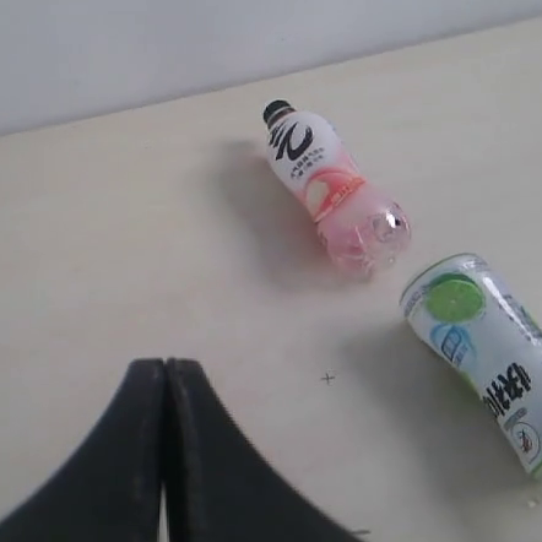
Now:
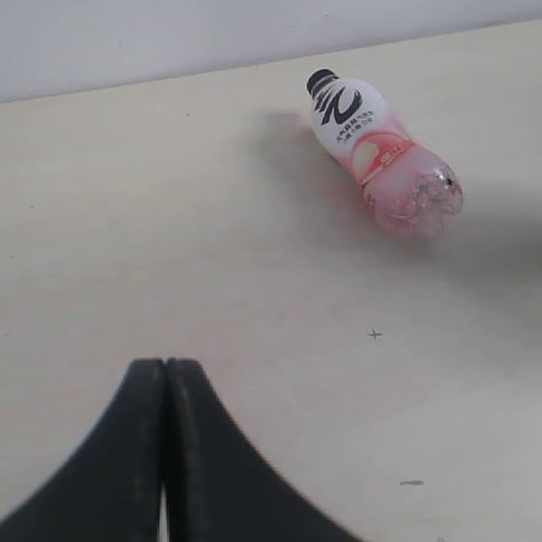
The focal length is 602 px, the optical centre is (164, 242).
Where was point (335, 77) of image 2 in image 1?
[289, 109]
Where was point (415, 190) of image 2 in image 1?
[364, 230]
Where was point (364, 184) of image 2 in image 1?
[317, 222]
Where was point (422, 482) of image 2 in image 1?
[370, 533]
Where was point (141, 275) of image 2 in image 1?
[99, 325]
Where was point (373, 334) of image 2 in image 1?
[326, 377]
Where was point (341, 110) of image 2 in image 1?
[293, 147]
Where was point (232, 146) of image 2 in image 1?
[190, 181]
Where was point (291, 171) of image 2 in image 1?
[248, 205]
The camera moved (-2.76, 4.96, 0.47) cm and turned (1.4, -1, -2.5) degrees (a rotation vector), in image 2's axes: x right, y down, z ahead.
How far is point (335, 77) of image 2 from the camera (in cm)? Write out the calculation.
Match in image 1: (289, 109)
Lens distortion: small
Without the rotation = (289, 109) rotated by (-1.4, 1, 2.5) degrees = (305, 130)
Parallax in y = 130 - 77 = 53 px
Pixels from centre = 130 - 242 = -112 px
Depth = (focal length * move down - pixels from centre * move ahead) / parallax = (602 * 4.96 - (-112) * 0.47) / 53 = (2985.92 - (-52.64)) / 53 = 3038.56 / 53 = 57.3 cm
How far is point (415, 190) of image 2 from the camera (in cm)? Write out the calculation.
Match in image 1: (364, 230)
Lens distortion: small
Without the rotation = (364, 230) rotated by (-1.4, 1, 2.5) degrees = (376, 254)
Parallax in y = 254 - 190 = 64 px
Pixels from centre = 254 - 242 = 12 px
Depth = (focal length * move down - pixels from centre * move ahead) / parallax = (602 * 4.96 - 12 * 0.47) / 64 = (2985.92 - 5.64) / 64 = 2980.28 / 64 = 46.6 cm
